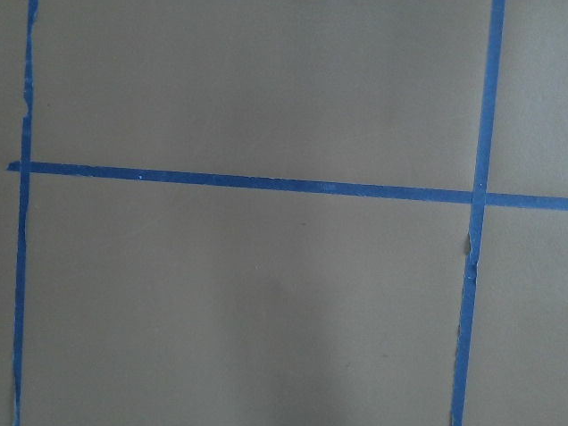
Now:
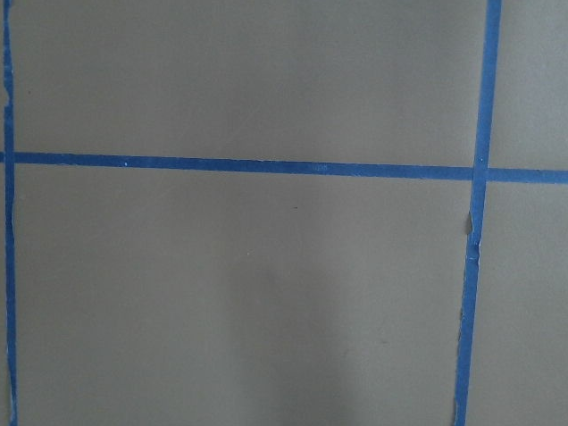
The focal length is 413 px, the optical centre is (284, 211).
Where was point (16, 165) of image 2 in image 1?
[31, 175]
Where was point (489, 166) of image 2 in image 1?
[488, 191]
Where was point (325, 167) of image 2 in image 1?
[333, 187]
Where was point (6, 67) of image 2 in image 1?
[27, 80]
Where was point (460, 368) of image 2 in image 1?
[456, 382]
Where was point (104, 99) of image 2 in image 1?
[122, 114]
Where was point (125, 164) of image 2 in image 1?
[139, 177]
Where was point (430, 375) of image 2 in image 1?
[428, 389]
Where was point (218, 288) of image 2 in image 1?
[225, 300]
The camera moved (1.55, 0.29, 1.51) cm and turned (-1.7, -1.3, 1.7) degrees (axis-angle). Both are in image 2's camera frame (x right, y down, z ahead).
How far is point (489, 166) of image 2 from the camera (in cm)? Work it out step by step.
Same point in image 1: (488, 191)
Lens distortion: small
Corrected for the turn = (488, 191) rotated by (1.7, 1.3, -1.7) degrees = (499, 172)
Shift in x = 499 - 489 = 10 px
Pixels from centre = 499 - 284 = 215 px
Depth = (focal length * move right - pixels from centre * move ahead) / shift = (413 * 1.55 - 215 * 1.51) / 10 = (640.15 - 324.65) / 10 = 315.5 / 10 = 31.6 cm
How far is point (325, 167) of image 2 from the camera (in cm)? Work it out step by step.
Same point in image 1: (333, 187)
Lens distortion: small
Corrected for the turn = (333, 187) rotated by (1.7, 1.3, -1.7) degrees = (342, 173)
Shift in x = 342 - 325 = 17 px
Pixels from centre = 342 - 284 = 58 px
Depth = (focal length * move right - pixels from centre * move ahead) / shift = (413 * 1.55 - 58 * 1.51) / 17 = (640.15 - 87.58) / 17 = 552.57 / 17 = 32.5 cm
